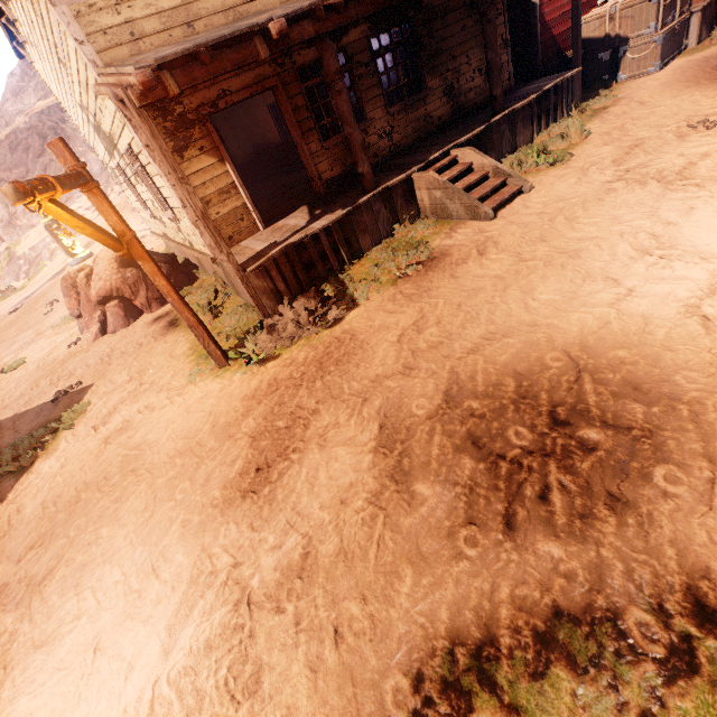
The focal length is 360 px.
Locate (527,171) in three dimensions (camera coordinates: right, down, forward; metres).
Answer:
(3.62, -4.00, 7.69)

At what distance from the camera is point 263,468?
12.6ft

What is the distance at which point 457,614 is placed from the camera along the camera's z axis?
2273mm

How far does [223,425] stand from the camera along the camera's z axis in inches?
184

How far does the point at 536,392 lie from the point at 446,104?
9.34 m

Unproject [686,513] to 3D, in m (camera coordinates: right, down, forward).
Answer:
(2.05, 0.97, 2.24)

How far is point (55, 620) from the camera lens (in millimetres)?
3305

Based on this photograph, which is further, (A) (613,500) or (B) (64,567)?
(B) (64,567)

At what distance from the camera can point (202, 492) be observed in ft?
12.8

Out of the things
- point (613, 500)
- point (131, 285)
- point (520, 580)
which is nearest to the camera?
point (520, 580)

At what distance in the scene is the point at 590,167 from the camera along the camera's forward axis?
6.66m

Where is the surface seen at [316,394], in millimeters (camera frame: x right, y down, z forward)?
(-524, 454, 4473)

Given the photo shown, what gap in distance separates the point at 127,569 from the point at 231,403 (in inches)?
84.3

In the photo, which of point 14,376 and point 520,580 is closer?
point 520,580

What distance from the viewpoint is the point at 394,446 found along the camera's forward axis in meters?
3.44

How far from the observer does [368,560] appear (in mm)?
2709

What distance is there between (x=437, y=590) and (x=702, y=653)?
4.41ft

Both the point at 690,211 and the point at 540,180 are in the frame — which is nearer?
the point at 690,211

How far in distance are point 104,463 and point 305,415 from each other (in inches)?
122

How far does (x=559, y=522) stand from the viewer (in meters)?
2.45

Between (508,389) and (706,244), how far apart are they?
2981 mm

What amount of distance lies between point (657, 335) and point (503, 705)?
319 cm

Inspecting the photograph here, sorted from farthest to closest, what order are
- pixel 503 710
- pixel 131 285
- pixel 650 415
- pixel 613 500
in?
pixel 131 285
pixel 650 415
pixel 613 500
pixel 503 710
